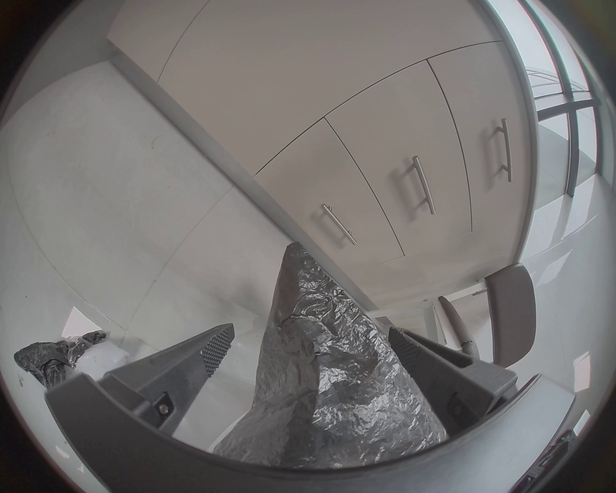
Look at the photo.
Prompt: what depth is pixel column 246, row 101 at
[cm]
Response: 25.3 centimetres.

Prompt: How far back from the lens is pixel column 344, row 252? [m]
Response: 0.530 metres.

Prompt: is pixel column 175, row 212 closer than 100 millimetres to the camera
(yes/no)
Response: No.

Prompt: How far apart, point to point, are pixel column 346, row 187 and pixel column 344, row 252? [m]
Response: 0.228 metres.

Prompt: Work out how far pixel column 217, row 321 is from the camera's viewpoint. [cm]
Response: 31.6 centimetres.

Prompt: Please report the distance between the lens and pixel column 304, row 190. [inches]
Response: 15.5 inches.

